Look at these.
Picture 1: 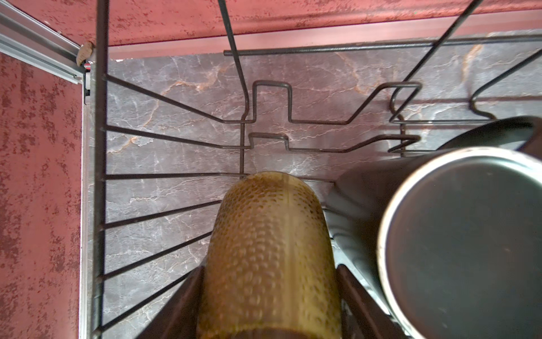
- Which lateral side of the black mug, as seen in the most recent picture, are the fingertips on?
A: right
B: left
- B: left
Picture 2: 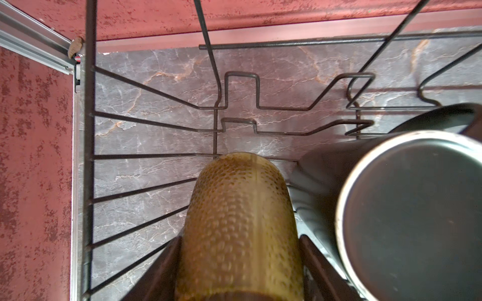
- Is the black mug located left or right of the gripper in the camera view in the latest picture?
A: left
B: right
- B: right
